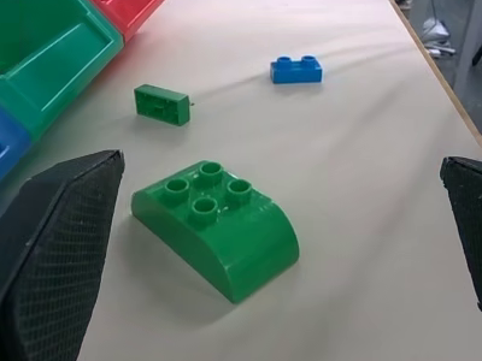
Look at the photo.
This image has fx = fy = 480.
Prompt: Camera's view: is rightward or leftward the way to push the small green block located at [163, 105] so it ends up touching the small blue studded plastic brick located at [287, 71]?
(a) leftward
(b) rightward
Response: (b) rightward

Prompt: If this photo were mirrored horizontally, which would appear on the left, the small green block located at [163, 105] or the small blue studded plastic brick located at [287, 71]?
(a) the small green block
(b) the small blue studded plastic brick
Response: (b) the small blue studded plastic brick

